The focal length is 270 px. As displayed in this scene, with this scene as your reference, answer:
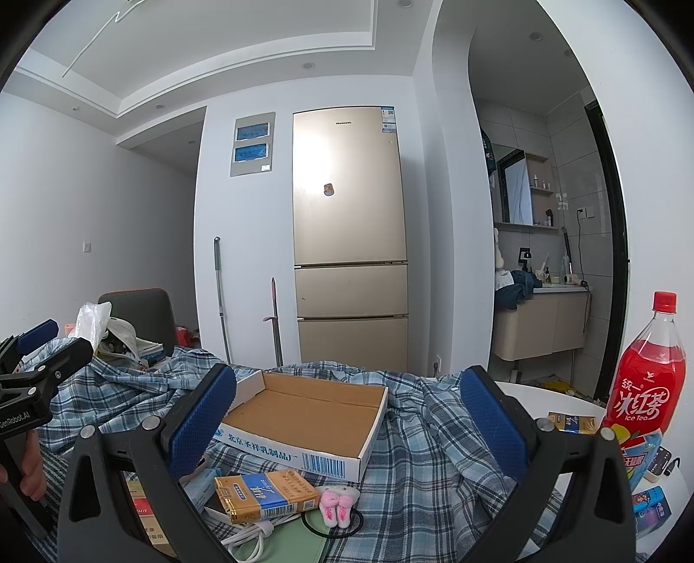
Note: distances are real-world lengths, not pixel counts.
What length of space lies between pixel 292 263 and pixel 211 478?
1.589m

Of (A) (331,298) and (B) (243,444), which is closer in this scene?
(B) (243,444)

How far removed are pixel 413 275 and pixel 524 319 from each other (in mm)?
772

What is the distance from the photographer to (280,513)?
161 mm

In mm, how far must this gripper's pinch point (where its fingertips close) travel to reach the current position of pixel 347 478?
203

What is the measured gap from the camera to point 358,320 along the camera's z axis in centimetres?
122.9

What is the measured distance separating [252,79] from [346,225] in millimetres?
1582

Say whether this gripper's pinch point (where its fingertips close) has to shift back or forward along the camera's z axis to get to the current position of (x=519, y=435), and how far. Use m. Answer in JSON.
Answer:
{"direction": "back", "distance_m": 0.070}

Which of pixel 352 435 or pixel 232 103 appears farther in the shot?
pixel 232 103

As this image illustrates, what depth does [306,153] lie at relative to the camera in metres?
1.171

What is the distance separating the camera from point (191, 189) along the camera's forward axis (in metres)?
3.178

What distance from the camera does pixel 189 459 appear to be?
62 millimetres

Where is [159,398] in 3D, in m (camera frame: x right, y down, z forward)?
(-0.334, 0.196, 0.362)

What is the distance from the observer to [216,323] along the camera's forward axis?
1.804m

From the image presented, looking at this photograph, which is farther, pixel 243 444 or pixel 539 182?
pixel 539 182

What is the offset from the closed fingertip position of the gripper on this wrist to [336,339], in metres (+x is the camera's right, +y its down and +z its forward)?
(-0.047, 0.202, 1.115)

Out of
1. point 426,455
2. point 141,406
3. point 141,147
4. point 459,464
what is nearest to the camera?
point 459,464

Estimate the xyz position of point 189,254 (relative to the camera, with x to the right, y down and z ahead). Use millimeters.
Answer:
(-2169, -477, 3229)

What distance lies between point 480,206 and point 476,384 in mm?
1385

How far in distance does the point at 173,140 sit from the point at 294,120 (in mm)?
2036

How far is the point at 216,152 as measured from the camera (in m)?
1.689

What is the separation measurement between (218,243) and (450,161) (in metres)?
1.597

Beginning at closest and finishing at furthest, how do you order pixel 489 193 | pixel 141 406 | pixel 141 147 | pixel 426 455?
pixel 426 455 < pixel 141 406 < pixel 489 193 < pixel 141 147

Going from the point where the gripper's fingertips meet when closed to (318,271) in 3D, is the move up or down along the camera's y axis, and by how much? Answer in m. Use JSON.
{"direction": "up", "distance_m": 0.117}

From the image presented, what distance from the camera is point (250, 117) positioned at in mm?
1647

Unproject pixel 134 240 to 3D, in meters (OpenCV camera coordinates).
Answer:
(-2.338, -0.537, 2.222)

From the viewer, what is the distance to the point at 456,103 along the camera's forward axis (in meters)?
1.161
